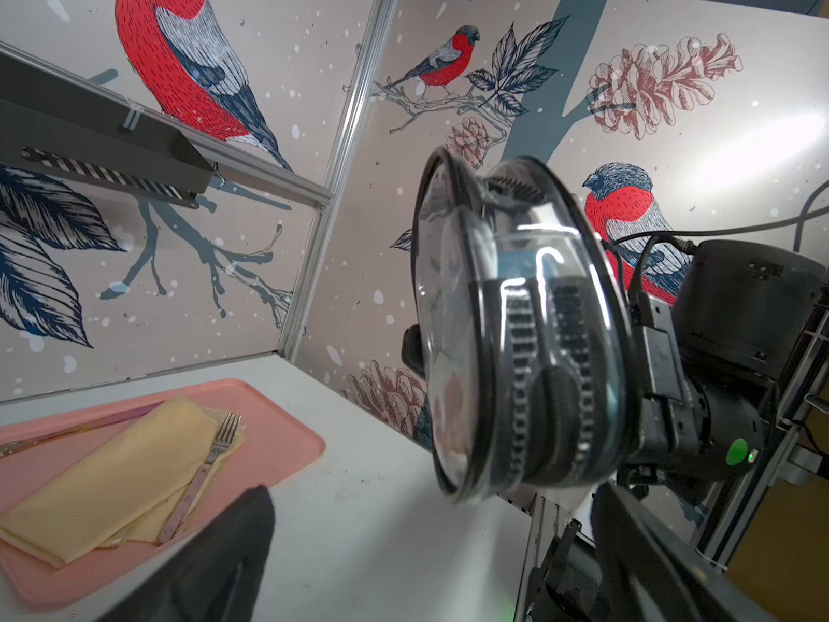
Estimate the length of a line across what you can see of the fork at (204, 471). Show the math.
Physical size ≈ 20.9 cm
Edges: (165, 541), (237, 414)
Size in pixels = √((237 − 165)² + (541 − 414)²) = 146 px
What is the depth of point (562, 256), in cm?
8.9
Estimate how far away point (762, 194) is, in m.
0.596
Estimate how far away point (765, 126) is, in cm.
58.9
